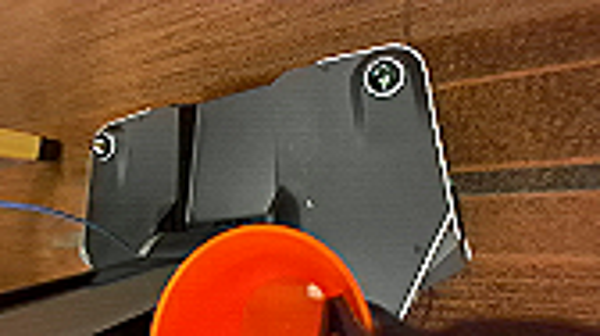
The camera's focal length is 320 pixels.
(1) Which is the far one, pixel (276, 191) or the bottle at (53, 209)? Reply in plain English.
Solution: I can't answer that: there isn't a bottle in the photo.
